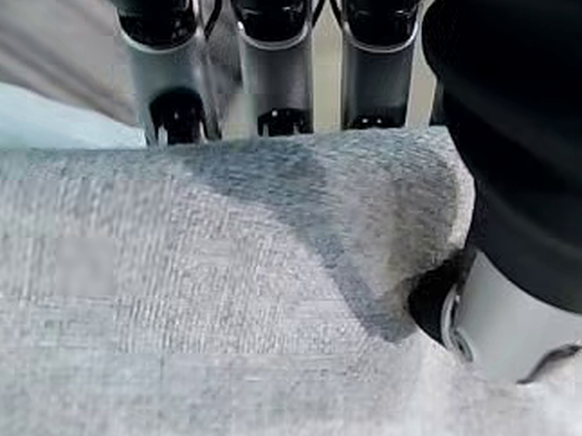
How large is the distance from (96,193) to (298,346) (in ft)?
0.16

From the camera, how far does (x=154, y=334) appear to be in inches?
4.58

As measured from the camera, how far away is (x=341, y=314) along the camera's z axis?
0.11 metres

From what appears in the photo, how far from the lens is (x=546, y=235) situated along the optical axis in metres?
0.07

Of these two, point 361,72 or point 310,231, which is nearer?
point 310,231

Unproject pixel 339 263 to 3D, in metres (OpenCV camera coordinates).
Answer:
(0.010, 0.009, 0.111)

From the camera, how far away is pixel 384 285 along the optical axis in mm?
113

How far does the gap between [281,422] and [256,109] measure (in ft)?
0.29

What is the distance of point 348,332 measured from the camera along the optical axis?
0.12m

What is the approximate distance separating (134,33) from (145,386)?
73mm

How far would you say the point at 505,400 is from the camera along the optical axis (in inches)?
5.09

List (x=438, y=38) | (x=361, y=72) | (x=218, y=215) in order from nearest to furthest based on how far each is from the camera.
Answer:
(x=438, y=38), (x=218, y=215), (x=361, y=72)

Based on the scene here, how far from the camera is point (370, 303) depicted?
114mm

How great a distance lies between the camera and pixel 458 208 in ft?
0.36

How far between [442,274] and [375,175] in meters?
0.02

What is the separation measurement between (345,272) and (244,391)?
3.2 centimetres

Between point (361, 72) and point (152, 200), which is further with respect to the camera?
point (361, 72)

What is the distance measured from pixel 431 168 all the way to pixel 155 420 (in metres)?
0.07

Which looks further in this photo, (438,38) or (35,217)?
(35,217)

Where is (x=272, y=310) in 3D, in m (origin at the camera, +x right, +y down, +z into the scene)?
(-0.003, 0.019, 0.113)

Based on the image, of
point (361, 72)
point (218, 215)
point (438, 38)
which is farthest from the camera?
point (361, 72)

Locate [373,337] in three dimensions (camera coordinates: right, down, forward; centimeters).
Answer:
(1.7, 2.5, 11.6)

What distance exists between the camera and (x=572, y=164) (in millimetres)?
57
